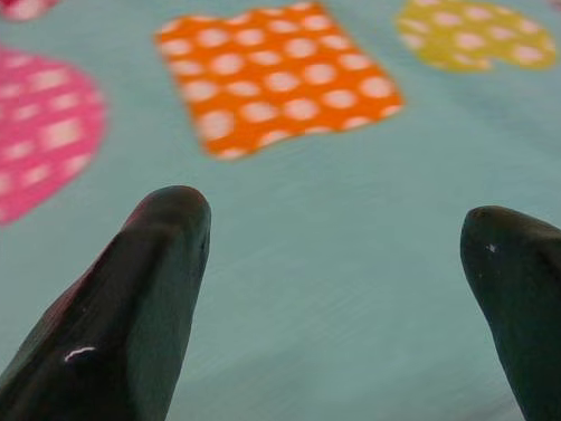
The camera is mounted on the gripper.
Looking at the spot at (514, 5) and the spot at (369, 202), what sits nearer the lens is the spot at (369, 202).
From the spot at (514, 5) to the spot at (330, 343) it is 13 inches.
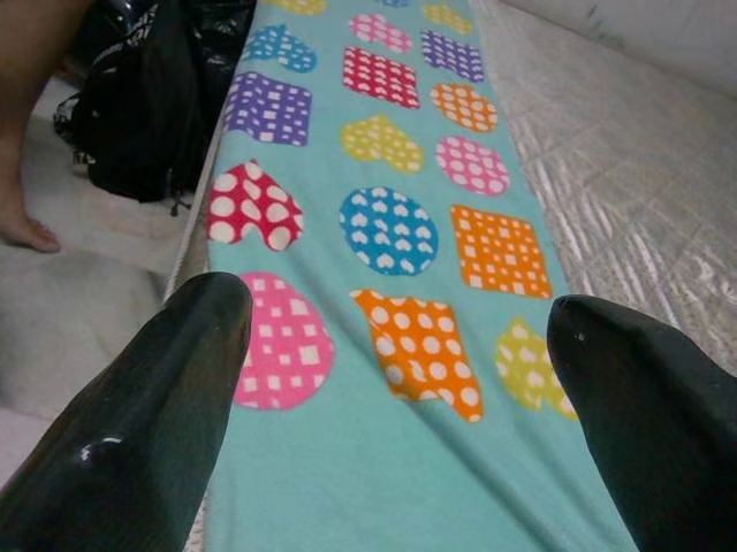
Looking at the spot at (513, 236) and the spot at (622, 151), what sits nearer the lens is the spot at (513, 236).
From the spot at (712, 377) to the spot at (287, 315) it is 16 inches.
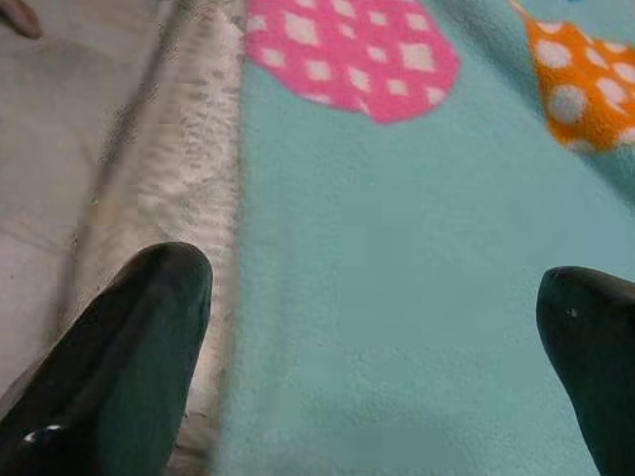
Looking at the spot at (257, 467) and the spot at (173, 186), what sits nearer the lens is the spot at (257, 467).
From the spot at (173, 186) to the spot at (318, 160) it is 2 inches.
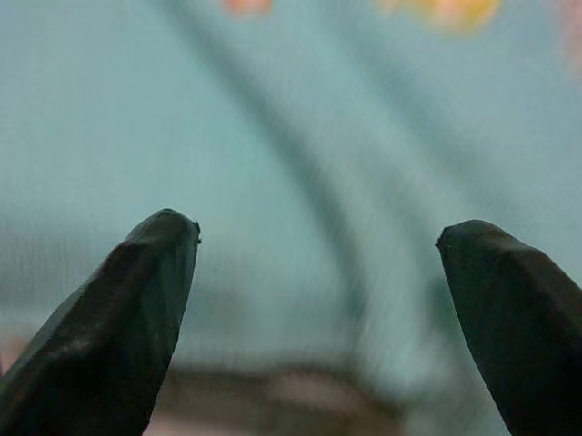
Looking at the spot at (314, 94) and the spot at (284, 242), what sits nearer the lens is the spot at (284, 242).
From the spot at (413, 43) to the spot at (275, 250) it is 5 inches.
